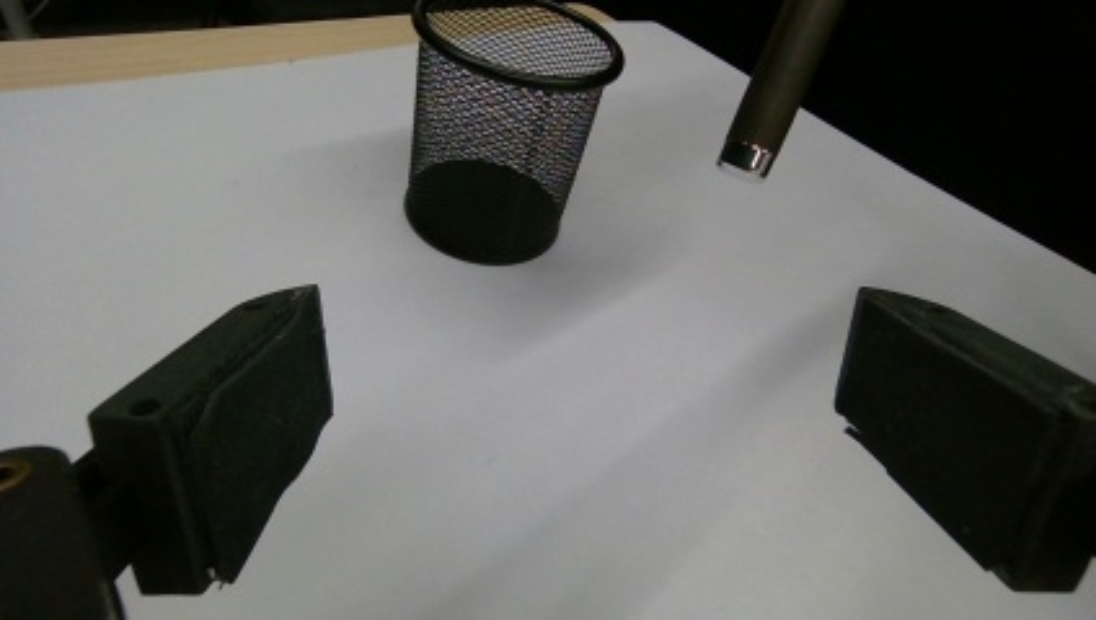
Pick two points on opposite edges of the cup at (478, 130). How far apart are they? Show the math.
Actual size: about 7.6 cm
Opposite edges: (415, 128), (588, 135)
Apparent size = sqrt((588 - 415)^2 + (135 - 128)^2) = 173 px
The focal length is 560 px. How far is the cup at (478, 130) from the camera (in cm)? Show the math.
Depth = focal length * actual size / apparent size = 560 * 7.6 / 173 = 24.6 cm
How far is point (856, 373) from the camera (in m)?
0.086
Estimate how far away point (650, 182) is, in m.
0.369
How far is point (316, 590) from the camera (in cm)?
16.5
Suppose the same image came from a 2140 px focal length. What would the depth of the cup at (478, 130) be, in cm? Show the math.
Depth = focal length * actual size / apparent size = 2140 * 7.6 / 173 = 94.0 cm
